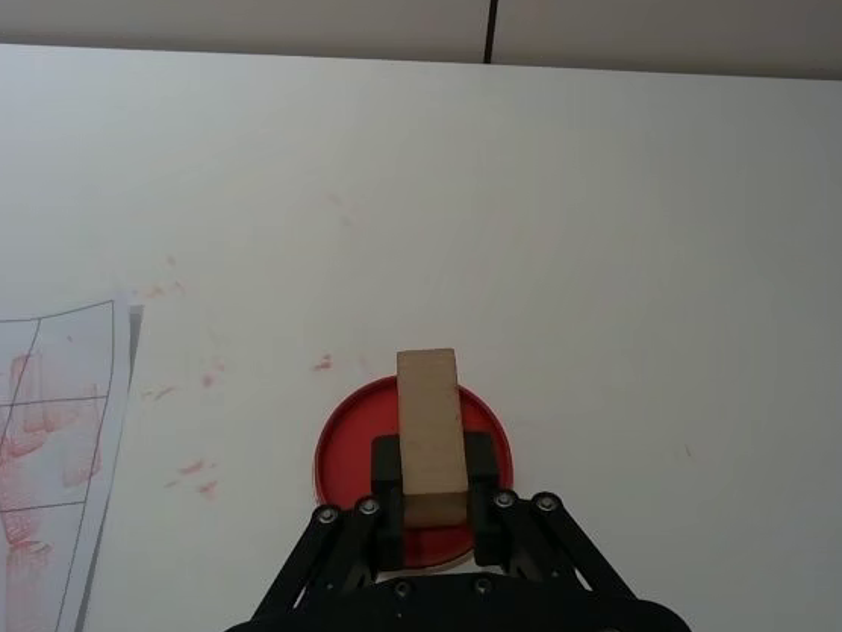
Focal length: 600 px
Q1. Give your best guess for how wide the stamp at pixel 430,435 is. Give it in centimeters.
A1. around 1.7 cm

